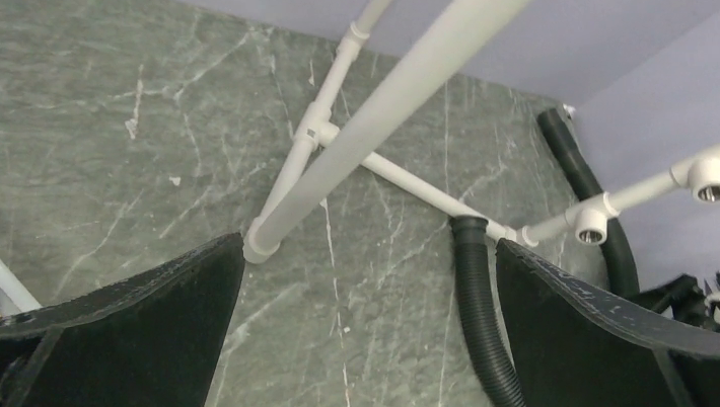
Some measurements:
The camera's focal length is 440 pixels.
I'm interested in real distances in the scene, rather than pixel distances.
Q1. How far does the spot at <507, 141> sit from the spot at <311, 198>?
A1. 55.8 cm

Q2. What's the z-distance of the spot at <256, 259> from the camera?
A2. 48.1 cm

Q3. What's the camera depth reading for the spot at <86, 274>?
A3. 42.9 cm

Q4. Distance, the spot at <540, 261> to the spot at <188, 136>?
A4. 49.4 cm

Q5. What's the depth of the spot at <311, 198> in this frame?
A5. 35.7 cm

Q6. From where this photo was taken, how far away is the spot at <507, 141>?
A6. 80.3 cm

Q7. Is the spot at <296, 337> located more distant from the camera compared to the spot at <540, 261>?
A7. yes

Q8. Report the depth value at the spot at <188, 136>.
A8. 53.0 cm

